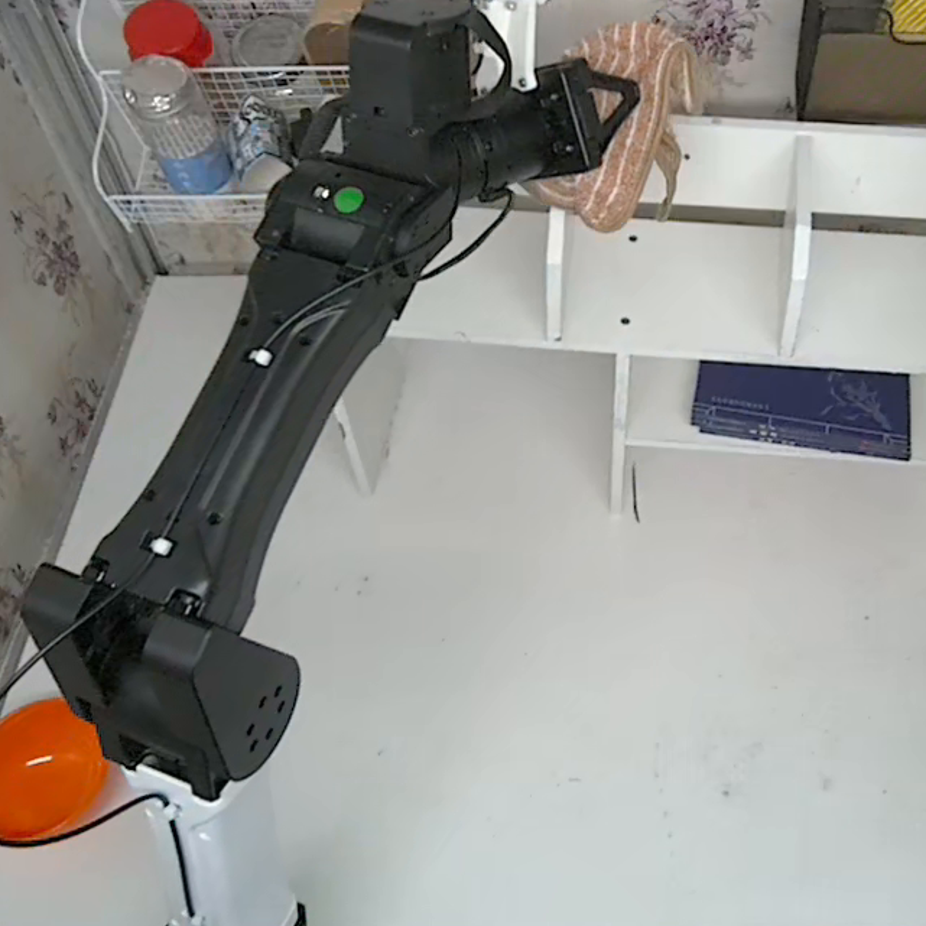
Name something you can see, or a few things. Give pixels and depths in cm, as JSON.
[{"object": "black mesh basket", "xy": [853, 71], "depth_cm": 97.3}]
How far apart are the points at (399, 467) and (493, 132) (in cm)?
52.3
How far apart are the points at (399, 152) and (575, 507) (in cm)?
53.9
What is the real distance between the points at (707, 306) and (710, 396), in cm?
9.8
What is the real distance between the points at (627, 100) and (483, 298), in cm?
23.6
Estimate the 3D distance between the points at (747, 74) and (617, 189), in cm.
44.5
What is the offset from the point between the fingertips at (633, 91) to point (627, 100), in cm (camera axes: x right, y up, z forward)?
-0.4, -0.9, -1.3
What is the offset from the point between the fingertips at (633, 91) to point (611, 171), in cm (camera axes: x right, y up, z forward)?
-1.5, -5.8, -2.0
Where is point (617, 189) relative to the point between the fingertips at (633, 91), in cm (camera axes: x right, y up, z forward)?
-1.1, -7.0, -1.7
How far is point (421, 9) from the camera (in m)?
0.550
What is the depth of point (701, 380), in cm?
93.5
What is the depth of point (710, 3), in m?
1.040
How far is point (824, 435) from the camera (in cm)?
90.3
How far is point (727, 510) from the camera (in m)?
1.021
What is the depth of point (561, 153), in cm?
65.0
